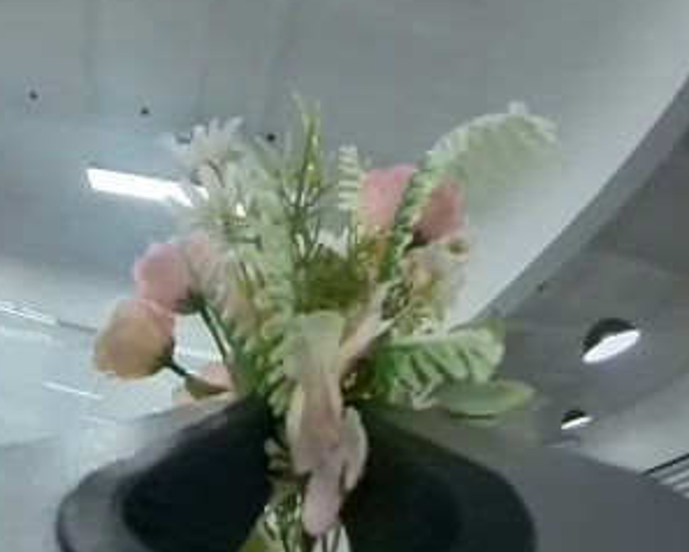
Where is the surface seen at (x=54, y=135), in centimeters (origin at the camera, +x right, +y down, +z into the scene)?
(-261.1, -120.3, 236.1)

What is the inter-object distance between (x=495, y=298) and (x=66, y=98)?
3.544 metres

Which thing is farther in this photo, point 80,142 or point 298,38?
point 80,142

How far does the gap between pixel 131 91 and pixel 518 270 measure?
2991 mm

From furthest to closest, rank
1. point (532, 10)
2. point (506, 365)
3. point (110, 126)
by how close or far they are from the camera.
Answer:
1. point (506, 365)
2. point (110, 126)
3. point (532, 10)

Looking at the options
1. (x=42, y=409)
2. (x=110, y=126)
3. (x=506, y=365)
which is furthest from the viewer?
(x=506, y=365)

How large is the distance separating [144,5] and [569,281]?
18.139 feet

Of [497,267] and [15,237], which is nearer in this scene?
[497,267]

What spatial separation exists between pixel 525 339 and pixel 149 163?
5.741m

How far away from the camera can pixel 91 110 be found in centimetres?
228.3

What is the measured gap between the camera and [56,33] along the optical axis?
174.3 cm

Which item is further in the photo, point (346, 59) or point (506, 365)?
point (506, 365)

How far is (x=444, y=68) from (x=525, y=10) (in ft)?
2.525

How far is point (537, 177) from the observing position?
163.0 cm

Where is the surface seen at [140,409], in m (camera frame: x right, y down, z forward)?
(-1.474, 1.033, 2.300)

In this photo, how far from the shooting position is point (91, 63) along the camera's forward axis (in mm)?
1993

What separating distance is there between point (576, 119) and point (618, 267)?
4.017 metres

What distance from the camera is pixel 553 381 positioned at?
632.9 cm

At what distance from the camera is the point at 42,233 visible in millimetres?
2731

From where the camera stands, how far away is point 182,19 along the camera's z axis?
187.7 centimetres

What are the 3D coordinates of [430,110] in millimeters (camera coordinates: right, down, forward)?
(719, -1317, 2604)

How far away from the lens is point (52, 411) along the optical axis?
2010mm

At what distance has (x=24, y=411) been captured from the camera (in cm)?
191.6
